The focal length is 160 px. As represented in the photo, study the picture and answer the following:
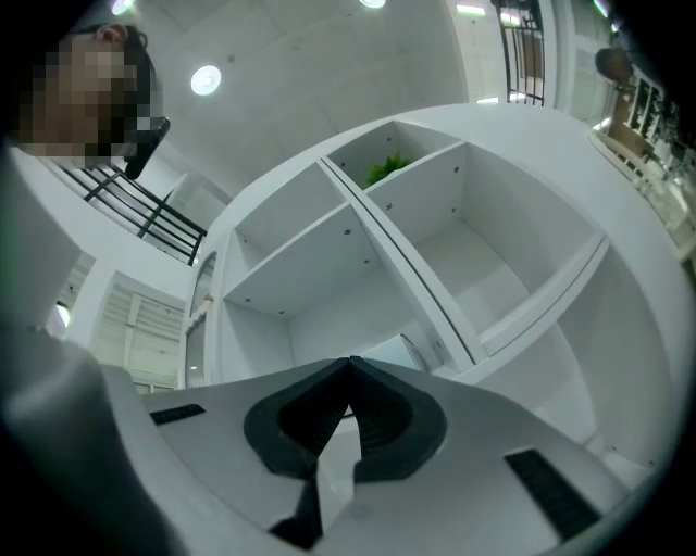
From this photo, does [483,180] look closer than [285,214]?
Yes

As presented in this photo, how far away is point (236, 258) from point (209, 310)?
19.6 cm

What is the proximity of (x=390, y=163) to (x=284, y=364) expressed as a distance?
64.0cm

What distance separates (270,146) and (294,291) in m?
3.29

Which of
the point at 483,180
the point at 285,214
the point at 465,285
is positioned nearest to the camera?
the point at 483,180

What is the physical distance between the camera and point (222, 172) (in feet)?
7.54

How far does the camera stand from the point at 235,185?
2.58 m

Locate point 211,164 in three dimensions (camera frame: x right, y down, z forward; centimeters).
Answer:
(-250.2, -203.9, 210.4)

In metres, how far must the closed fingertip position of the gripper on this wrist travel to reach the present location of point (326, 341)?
0.38

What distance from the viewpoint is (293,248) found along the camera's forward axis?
32.9 cm

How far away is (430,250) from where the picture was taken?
43.6 cm

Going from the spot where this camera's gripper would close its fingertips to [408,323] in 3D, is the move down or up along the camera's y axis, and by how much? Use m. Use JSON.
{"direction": "down", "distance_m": 0.062}

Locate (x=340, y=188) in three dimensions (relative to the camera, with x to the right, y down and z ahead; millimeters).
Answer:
(-18, -189, 327)

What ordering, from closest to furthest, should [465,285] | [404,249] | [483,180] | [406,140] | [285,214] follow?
1. [404,249]
2. [483,180]
3. [465,285]
4. [406,140]
5. [285,214]

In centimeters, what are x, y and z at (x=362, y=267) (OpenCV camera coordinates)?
(3.8, -2.5, 46.1)

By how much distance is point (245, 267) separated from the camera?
0.49m

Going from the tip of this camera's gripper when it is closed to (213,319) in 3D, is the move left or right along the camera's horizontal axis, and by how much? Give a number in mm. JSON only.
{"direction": "left", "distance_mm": 316}

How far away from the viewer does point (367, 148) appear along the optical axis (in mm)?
462

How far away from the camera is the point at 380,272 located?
47.7cm

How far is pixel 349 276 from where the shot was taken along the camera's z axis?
0.47 metres

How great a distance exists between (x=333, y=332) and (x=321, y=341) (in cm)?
4.6

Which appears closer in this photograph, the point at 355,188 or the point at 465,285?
the point at 355,188

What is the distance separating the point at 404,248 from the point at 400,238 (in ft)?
0.06

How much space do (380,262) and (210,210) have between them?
4057 millimetres

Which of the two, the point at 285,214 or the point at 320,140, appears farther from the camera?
the point at 320,140

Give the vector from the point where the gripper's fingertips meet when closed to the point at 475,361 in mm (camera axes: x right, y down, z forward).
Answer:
(128, 28, 17)

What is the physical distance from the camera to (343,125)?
2.36 metres
